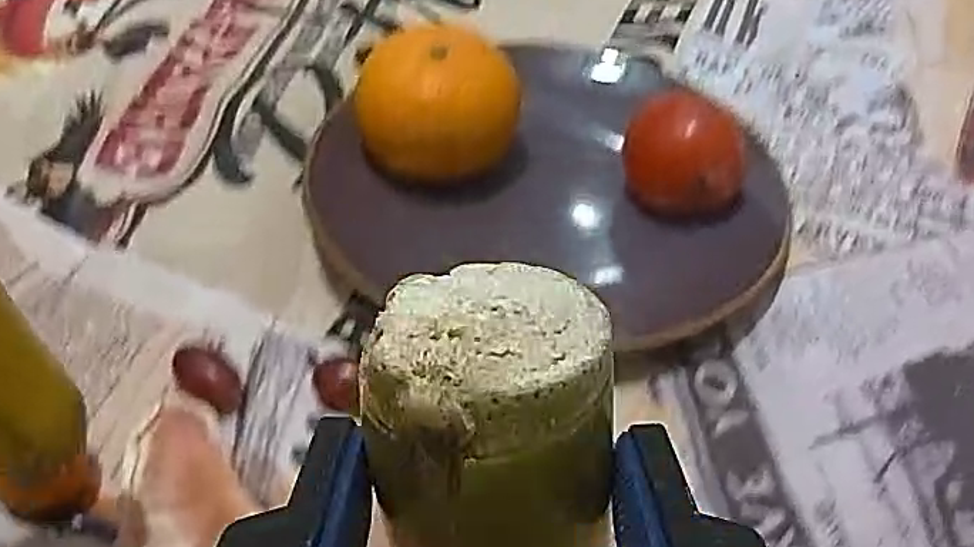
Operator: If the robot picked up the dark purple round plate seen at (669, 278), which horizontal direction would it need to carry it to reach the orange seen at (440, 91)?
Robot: left
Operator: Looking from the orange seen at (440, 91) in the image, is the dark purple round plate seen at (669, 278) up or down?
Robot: down
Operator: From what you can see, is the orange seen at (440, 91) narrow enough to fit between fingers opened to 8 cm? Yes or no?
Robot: yes
